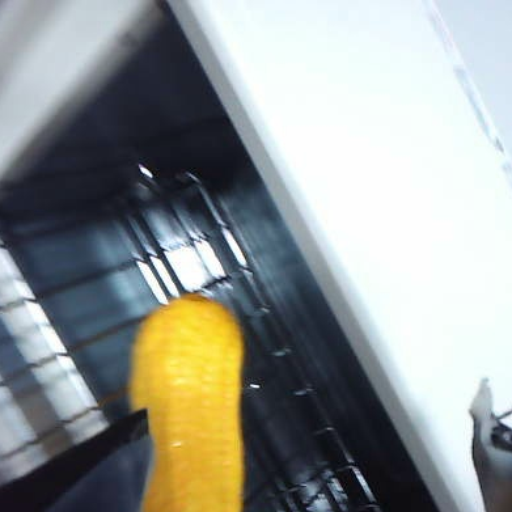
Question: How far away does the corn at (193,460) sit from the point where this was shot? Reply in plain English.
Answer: The corn at (193,460) is at a depth of 205 millimeters.

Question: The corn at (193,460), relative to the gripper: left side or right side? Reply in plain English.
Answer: In this image, the corn at (193,460) sits on the gripper's left.

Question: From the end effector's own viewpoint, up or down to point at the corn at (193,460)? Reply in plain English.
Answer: From the wrist cam's viewpoint, getting the tool on the corn at (193,460) means going down.

